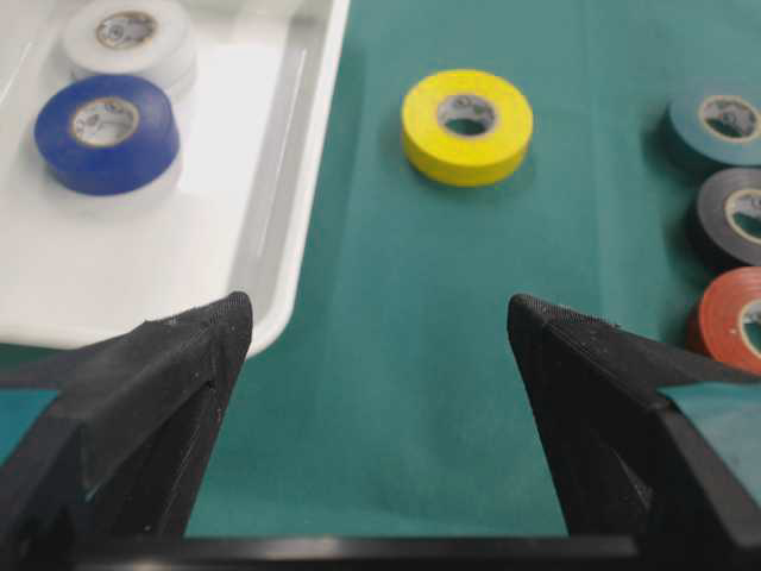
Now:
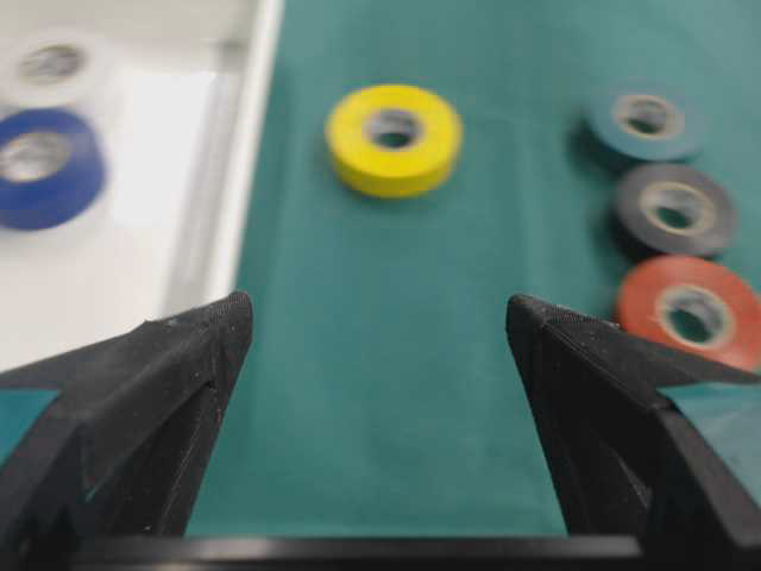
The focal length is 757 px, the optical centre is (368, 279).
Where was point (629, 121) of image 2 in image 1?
[710, 122]
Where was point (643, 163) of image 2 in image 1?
[726, 167]
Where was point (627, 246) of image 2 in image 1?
[708, 256]
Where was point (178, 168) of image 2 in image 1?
[247, 142]
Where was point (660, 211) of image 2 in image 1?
[742, 219]
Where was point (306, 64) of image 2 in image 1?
[380, 45]
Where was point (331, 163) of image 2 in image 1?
[401, 147]
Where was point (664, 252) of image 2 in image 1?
[747, 263]
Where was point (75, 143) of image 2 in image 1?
[144, 111]
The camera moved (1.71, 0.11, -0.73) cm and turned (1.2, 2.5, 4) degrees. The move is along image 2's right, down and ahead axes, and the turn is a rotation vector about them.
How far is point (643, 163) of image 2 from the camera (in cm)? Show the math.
Same point in image 1: (726, 167)
Lens distortion: small
With the camera's turn undone = (726, 167) rotated by (-1.2, -2.5, -4) degrees = (677, 162)
Shift in x = 677 − 643 = 34 px
Pixels from centre = 677 − 368 = 309 px
Depth = (focal length × move right − pixels from centre × move ahead) ÷ shift = (757 × 1.71 − 309 × (-0.73)) ÷ 34 = (1294.47 − (-225.57)) ÷ 34 = 1520.04 ÷ 34 = 44.7 cm
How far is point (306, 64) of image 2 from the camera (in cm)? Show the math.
Same point in image 1: (380, 45)
Lens distortion: small
With the camera's turn undone = (380, 45) rotated by (-1.2, -2.5, -4) degrees = (331, 63)
Shift in x = 331 − 306 = 25 px
Pixels from centre = 331 − 368 = -37 px
Depth = (focal length × move right − pixels from centre × move ahead) ÷ shift = (757 × 1.71 − (-37) × (-0.73)) ÷ 25 = (1294.47 − 27.01) ÷ 25 = 1267.46 ÷ 25 = 50.7 cm
